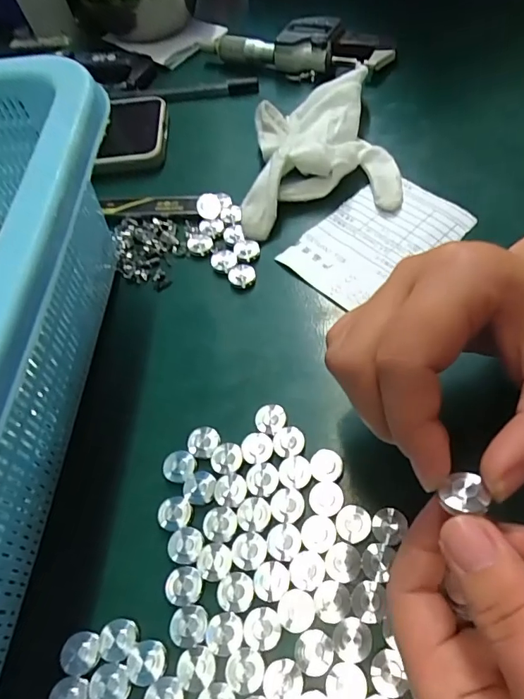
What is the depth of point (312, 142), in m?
0.281
